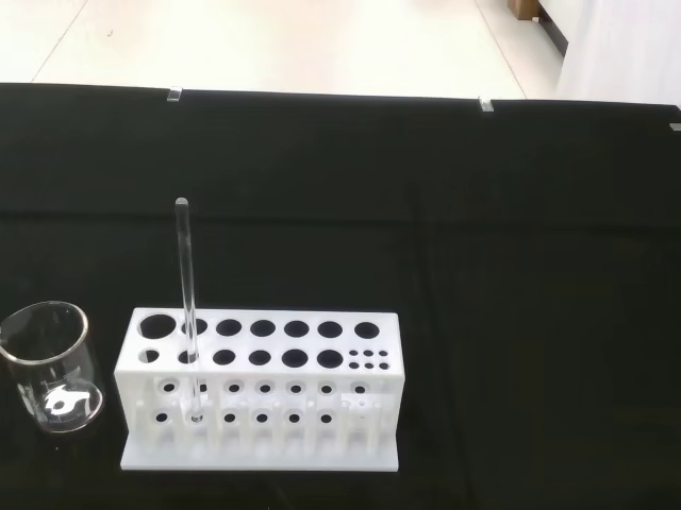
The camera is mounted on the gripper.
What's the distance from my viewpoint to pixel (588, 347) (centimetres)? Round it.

67 centimetres

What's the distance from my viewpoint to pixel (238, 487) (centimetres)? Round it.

53 centimetres

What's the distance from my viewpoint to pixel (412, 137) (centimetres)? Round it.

97 centimetres

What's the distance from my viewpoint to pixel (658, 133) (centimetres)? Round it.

102 centimetres

